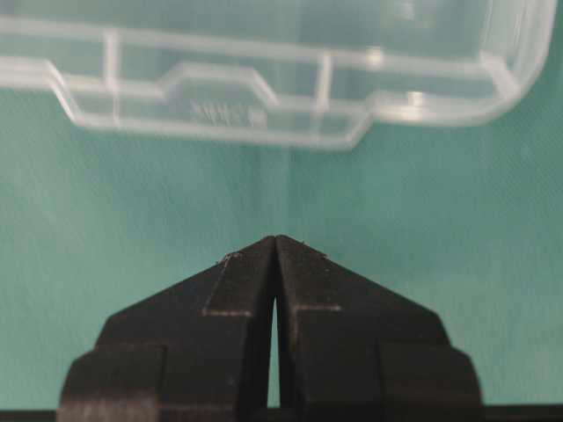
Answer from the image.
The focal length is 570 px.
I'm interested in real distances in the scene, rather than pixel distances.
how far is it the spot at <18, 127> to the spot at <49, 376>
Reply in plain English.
Best guess: 8.6 centimetres.

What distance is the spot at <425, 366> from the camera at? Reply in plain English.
It's roughly 7.6 centimetres from the lens.

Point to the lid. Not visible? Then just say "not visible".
<264, 79>

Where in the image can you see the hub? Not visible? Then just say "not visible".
not visible

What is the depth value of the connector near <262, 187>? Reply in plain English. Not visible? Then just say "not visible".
not visible

